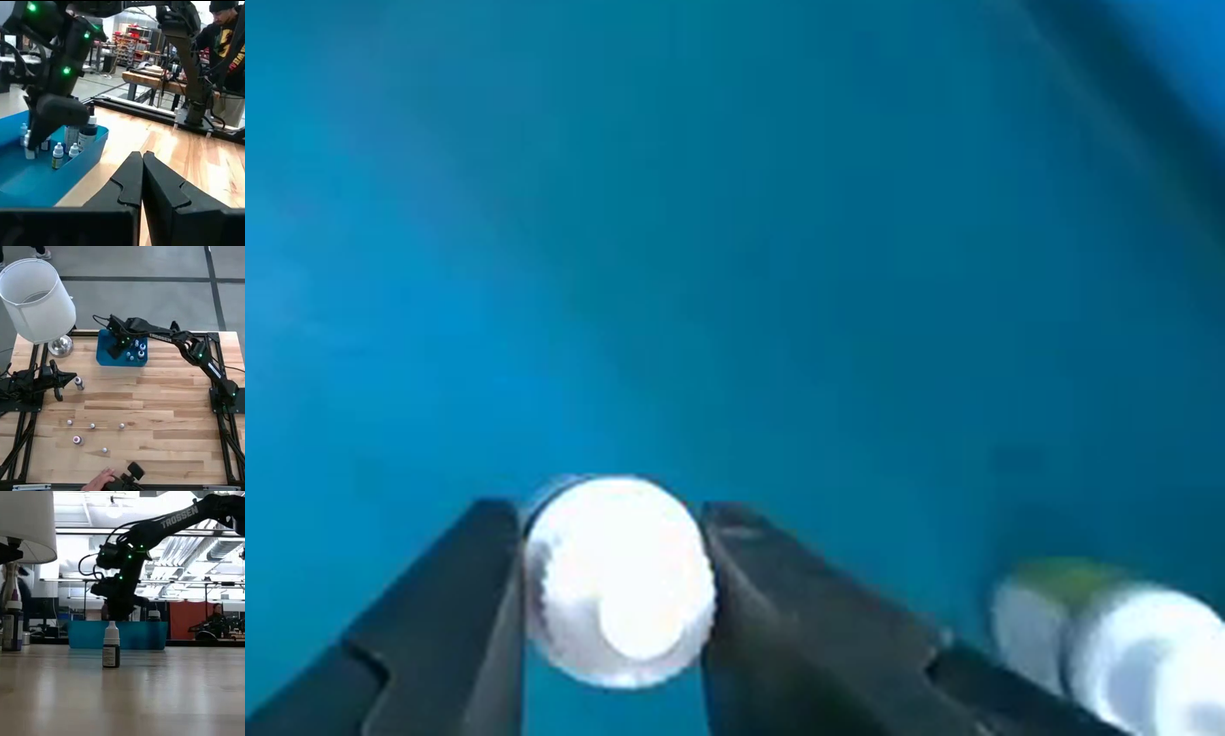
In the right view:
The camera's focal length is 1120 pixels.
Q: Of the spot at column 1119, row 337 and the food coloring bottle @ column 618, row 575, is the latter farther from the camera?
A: no
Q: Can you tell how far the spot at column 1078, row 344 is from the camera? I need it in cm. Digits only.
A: 17.5
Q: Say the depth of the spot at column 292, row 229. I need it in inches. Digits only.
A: 6.2
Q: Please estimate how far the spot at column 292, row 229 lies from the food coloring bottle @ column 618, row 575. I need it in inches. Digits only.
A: 3.7
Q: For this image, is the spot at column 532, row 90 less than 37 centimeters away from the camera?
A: yes
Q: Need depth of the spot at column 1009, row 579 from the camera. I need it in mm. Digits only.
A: 173
